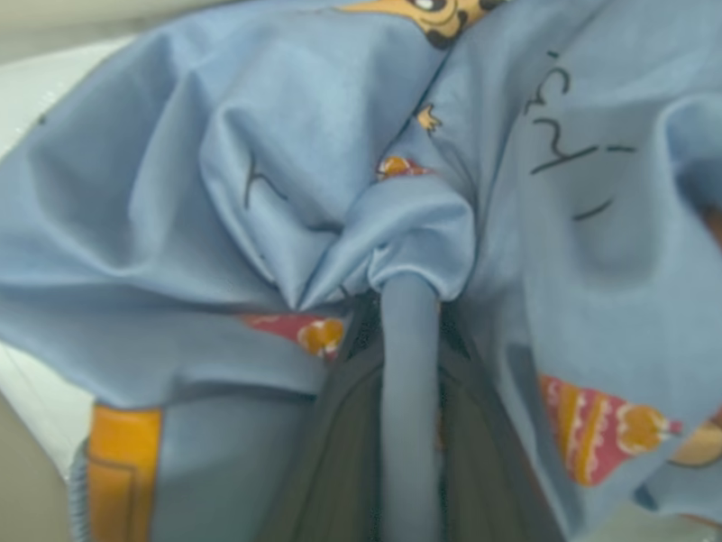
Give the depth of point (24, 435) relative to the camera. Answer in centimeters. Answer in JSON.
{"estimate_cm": 17.3}
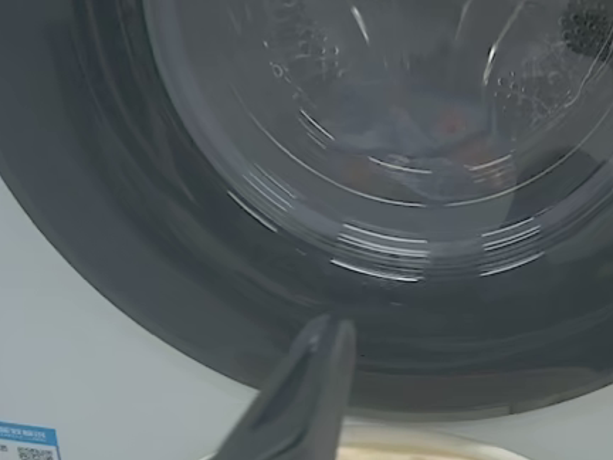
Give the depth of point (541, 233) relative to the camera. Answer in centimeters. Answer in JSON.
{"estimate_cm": 44.4}
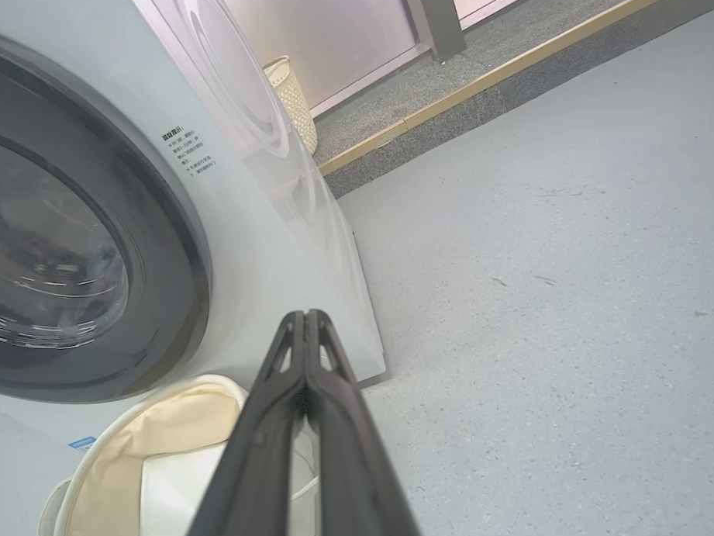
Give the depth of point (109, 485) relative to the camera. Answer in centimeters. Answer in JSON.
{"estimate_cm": 51.2}
